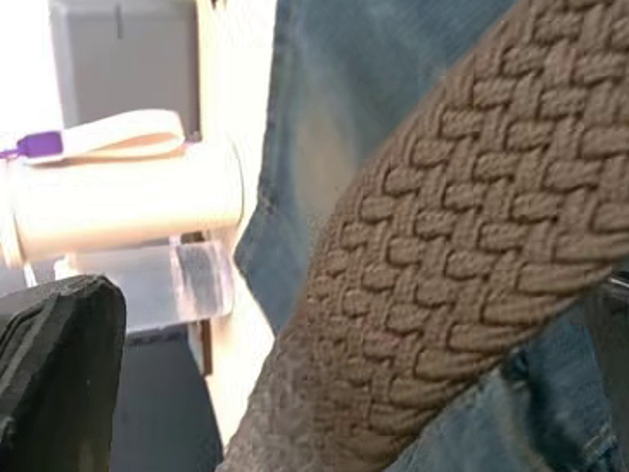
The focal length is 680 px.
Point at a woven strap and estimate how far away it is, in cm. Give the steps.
Location: (533, 178)
Endpoints: (414, 115), (576, 294)
Apparent span = sqrt((576 - 414)**2 + (294 - 115)**2) = 241 px
Physical span ~ 2.5 cm
Depth = focal length * physical span / apparent span = 680 * 2.5 / 241 = 7.1 cm
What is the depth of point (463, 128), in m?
0.068
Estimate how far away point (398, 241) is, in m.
0.072
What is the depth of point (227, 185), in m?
0.510
